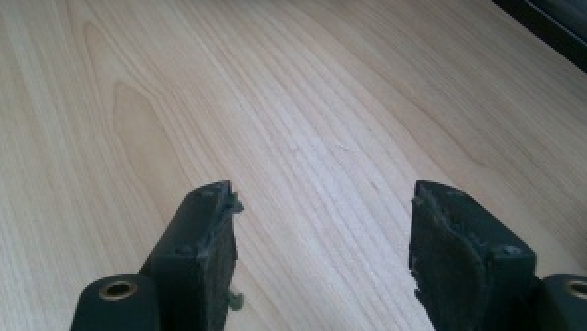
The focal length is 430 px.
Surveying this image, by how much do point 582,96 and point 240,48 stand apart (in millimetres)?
177

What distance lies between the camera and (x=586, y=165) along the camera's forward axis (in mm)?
194

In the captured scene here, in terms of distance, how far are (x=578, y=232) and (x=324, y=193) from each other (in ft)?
0.352

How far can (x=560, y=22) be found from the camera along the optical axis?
22.7 centimetres

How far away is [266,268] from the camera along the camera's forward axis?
18.1cm

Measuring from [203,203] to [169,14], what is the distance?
8.31 inches

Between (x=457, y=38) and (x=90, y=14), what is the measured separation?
0.221 m

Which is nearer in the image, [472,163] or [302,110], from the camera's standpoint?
[472,163]

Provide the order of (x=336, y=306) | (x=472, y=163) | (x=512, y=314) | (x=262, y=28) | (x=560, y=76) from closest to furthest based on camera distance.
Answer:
1. (x=512, y=314)
2. (x=336, y=306)
3. (x=472, y=163)
4. (x=560, y=76)
5. (x=262, y=28)

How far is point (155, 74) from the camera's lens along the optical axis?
0.243 m

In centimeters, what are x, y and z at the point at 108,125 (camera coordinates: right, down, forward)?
(-9.8, -2.1, 22.7)

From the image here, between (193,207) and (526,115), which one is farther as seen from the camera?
(526,115)

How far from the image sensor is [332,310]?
0.170 m

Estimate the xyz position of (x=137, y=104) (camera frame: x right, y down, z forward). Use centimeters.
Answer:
(-8.4, -3.3, 23.3)

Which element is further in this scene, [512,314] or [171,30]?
[171,30]

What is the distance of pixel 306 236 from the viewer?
0.614 ft

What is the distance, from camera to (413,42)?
0.789 feet

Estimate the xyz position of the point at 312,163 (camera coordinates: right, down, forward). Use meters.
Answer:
(0.009, -0.001, 0.206)

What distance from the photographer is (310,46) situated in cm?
24.5

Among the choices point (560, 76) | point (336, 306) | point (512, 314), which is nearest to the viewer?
point (512, 314)

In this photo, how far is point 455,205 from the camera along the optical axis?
0.089 m

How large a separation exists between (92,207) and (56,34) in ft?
0.423

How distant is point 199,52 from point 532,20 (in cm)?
18.3
